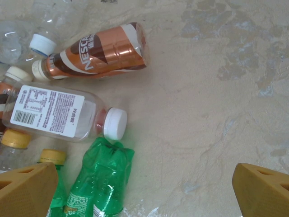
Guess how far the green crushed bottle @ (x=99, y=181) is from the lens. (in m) about 0.195 m
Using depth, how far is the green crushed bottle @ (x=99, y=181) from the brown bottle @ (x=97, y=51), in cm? about 14.8 cm
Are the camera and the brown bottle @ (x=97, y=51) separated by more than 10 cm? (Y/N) Y
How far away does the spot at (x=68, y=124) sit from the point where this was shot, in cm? about 21.6 cm
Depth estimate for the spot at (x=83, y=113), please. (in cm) about 21.6 cm
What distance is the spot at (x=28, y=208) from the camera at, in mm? about 74 mm
